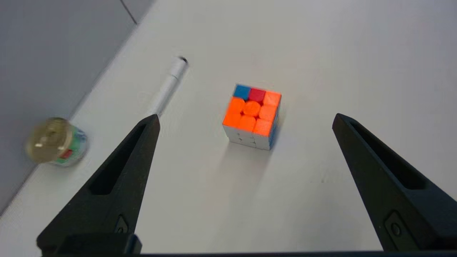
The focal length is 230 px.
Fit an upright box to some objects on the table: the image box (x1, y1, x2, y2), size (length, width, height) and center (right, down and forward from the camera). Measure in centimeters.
1. rubik's cube: [222, 84, 281, 150], [6.0, 5.8, 5.6], [3.3, -0.9, 28.7] cm
2. white marker pen: [145, 57, 188, 117], [10.5, 1.8, 1.5], [-9.1, -6.3, 35.6] cm

